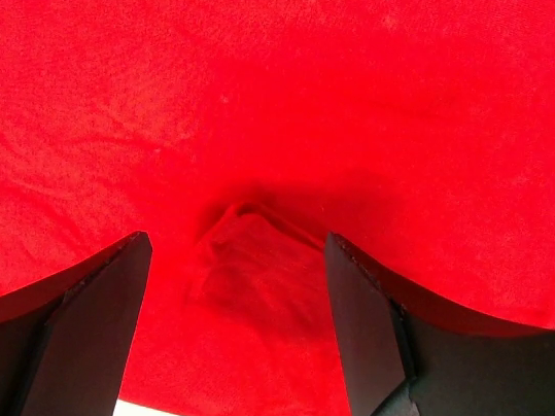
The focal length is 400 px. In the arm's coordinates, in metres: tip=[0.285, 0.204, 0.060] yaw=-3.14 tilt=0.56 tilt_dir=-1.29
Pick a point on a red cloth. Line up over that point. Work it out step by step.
Red cloth: at (382, 95)
Going straight down, the gripper lands at: (258, 198)
Error right in the image ≈ 0.053 m
Error up in the image ≈ 0.050 m
Image right, in the arm's axes = (cos(yaw), sin(yaw)) = (cos(-3.14), sin(-3.14)) = (-1.000, -0.002)
Image up, in the arm's axes = (-sin(yaw), cos(yaw)) = (0.002, -1.000)
Move = error right * image right + error up * image up = 0.053 * (-1.000, -0.002) + 0.050 * (0.002, -1.000) = (-0.053, -0.050) m
Goal = tip + move = (0.285, 0.204) + (-0.053, -0.050) = (0.232, 0.154) m
Distance to move = sqrt((-0.053)^2 + (-0.050)^2) = 0.073 m
Already lined up (within 0.02 m)? 0.073 >= 0.02, so no
